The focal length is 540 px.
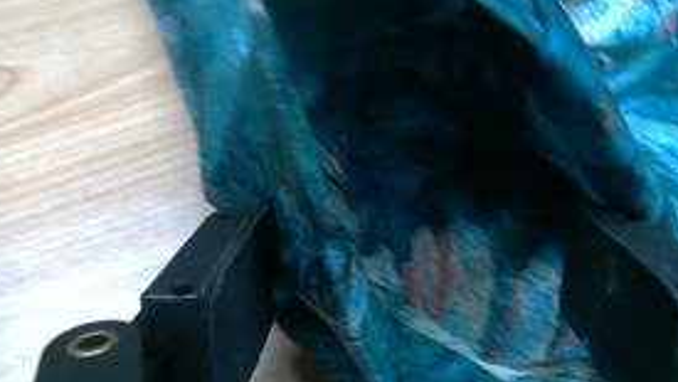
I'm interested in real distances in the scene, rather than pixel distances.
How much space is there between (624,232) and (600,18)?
0.100 m

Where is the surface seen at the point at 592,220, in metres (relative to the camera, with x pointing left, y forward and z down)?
(-0.041, 0.084, 0.005)

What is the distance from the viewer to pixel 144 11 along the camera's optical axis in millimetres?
169

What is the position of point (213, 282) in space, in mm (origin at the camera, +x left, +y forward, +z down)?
(16, 70, 12)

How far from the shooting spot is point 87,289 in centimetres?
12.2

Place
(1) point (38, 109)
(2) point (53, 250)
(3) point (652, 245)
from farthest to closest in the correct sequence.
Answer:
(1) point (38, 109)
(2) point (53, 250)
(3) point (652, 245)

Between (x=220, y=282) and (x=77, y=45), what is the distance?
120mm

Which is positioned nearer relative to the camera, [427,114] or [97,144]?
[427,114]

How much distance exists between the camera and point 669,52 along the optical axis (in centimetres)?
14.8

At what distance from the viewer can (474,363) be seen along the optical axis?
99 millimetres

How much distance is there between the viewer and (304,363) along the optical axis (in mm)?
116

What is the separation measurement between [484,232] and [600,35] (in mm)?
82

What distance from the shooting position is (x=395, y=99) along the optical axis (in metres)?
0.112

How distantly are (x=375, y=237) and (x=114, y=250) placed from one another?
6.2 centimetres

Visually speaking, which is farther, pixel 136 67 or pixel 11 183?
pixel 136 67

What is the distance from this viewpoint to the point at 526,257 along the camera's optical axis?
0.106 m

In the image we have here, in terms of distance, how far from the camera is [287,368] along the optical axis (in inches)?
4.54

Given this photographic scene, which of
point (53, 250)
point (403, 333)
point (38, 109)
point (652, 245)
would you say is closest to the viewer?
point (652, 245)

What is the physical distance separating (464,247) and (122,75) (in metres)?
0.108

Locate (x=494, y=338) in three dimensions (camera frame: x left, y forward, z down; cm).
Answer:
(-3.0, 10.1, 2.9)

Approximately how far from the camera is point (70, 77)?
0.153 m

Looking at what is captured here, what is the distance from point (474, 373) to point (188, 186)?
0.083 meters

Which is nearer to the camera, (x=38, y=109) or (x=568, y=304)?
(x=568, y=304)
